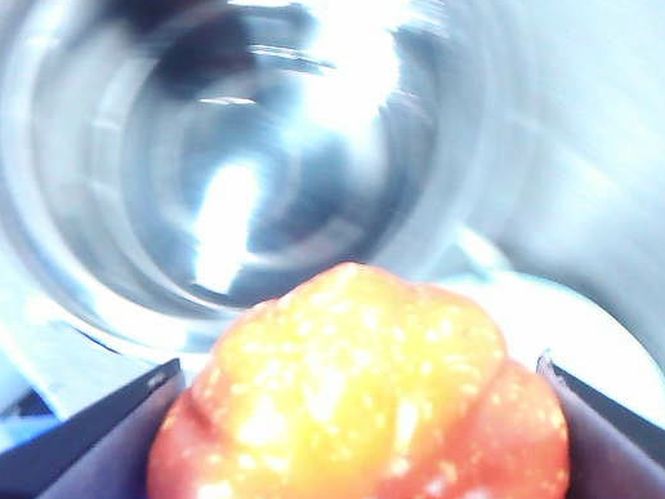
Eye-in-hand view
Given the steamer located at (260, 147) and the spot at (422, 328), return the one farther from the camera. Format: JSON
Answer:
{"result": "steamer located at (260, 147)"}
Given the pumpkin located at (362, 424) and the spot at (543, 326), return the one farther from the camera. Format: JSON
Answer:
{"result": "spot at (543, 326)"}
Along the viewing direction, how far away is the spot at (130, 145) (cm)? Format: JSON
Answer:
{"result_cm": 34.4}
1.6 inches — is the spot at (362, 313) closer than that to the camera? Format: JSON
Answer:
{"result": false}
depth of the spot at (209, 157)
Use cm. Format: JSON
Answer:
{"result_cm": 37.3}
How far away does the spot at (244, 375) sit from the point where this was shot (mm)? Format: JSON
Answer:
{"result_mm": 95}
